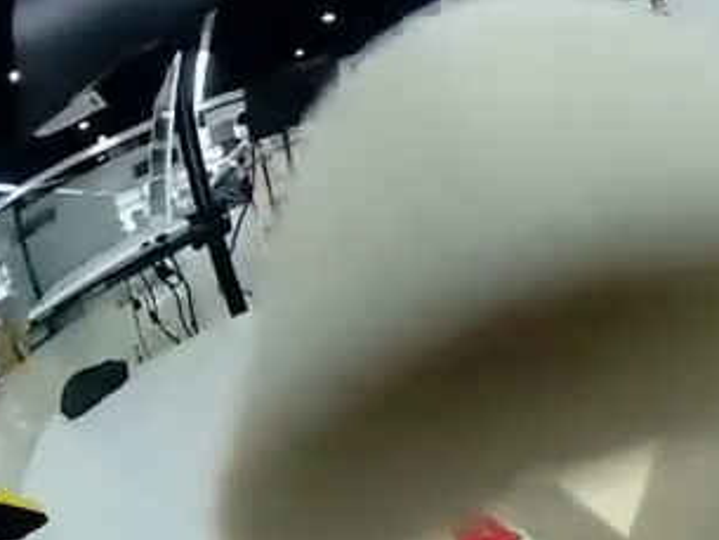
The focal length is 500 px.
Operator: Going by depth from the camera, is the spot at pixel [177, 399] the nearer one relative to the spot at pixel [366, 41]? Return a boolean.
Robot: True
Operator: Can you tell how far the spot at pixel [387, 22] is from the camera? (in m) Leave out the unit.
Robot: 4.86
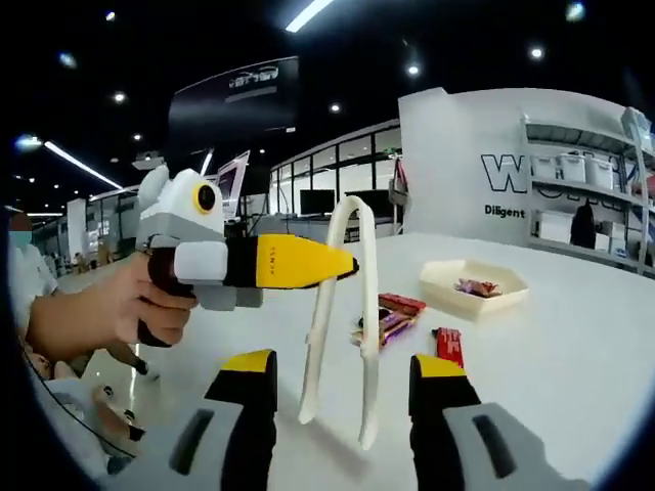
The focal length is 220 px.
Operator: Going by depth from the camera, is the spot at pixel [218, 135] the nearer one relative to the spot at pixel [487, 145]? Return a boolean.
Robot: True
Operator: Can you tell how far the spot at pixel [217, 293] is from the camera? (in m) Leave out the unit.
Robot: 0.11
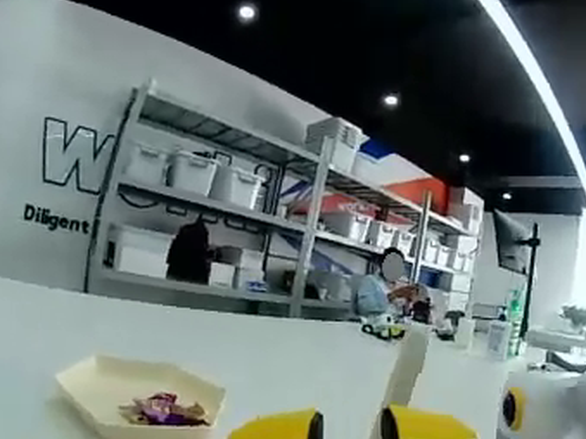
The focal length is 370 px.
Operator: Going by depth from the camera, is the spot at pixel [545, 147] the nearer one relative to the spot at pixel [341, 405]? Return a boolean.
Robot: False
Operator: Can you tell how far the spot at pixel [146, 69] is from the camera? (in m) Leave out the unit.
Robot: 2.53
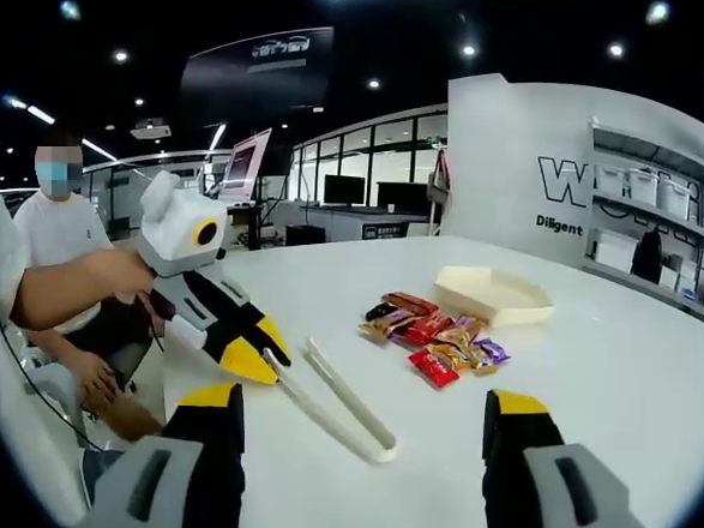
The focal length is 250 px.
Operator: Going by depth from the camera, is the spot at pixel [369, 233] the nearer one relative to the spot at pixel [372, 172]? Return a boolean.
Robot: True
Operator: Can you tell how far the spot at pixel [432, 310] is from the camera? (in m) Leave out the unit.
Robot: 0.31
